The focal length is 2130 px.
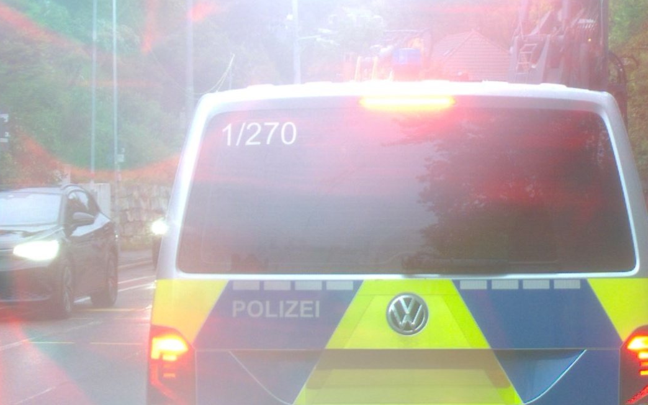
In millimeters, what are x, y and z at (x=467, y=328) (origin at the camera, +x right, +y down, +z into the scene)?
(471, 412, 6979)

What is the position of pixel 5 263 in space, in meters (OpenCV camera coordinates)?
(-3.76, 0.71, 25.25)

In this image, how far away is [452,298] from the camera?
6955mm

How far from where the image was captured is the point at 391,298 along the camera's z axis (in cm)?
697

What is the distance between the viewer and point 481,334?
22.8ft

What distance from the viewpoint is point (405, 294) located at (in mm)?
6979

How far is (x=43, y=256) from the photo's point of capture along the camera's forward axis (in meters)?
25.2

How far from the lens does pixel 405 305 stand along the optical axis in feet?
22.8

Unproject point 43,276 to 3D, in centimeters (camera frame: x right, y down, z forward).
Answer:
(-330, 87, 2521)

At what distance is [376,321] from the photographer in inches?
275

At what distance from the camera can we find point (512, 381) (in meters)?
6.97

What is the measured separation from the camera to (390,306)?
6.96 meters
